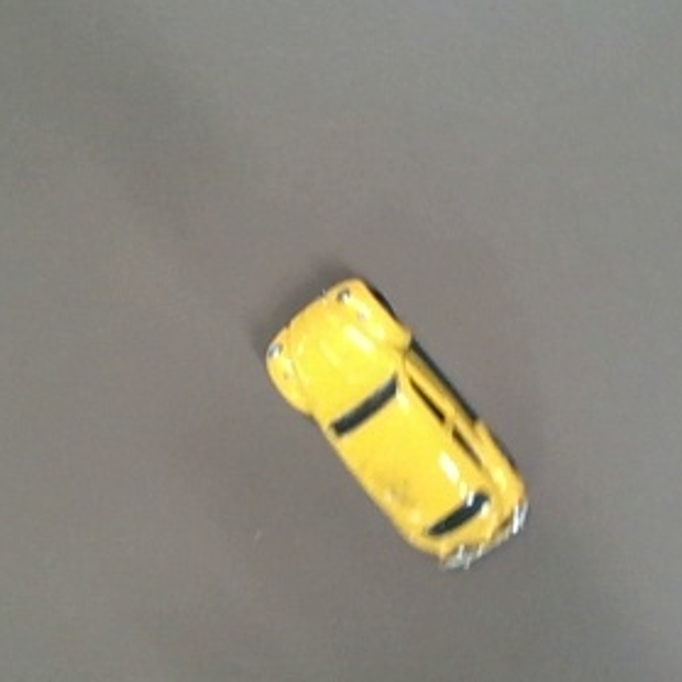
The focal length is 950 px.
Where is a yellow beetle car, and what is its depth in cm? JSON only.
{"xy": [343, 360], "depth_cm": 31.4}
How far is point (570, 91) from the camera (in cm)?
31.2
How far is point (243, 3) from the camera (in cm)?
31.7
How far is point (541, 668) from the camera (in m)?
0.365
